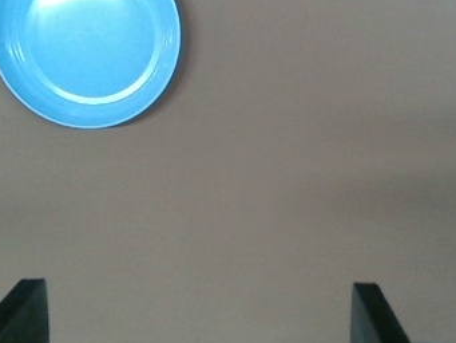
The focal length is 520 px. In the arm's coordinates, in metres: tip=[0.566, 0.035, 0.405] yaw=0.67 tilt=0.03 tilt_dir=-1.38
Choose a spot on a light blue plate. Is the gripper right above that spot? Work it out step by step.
Light blue plate: at (86, 28)
Spot straight below the gripper: (231, 107)
Offset right in the image ~ -0.152 m
Offset up in the image ~ 0.086 m
Image right, in the arm's axes = (cos(yaw), sin(yaw)) = (cos(0.67), sin(0.67)) = (0.784, 0.621)
Image up, in the arm's axes = (-sin(yaw), cos(yaw)) = (-0.621, 0.784)
Move = offset right * image right + offset up * image up = -0.152 * (0.784, 0.621) + 0.086 * (-0.621, 0.784) = (-0.173, -0.027) m
New position = tip + move = (0.566, 0.035) + (-0.173, -0.027) = (0.393, 0.008) m
Length of the move = sqrt((-0.173)**2 + (-0.027)**2) = 0.175 m
Lined up (within 0.02 m)? 0.175 >= 0.02, so no
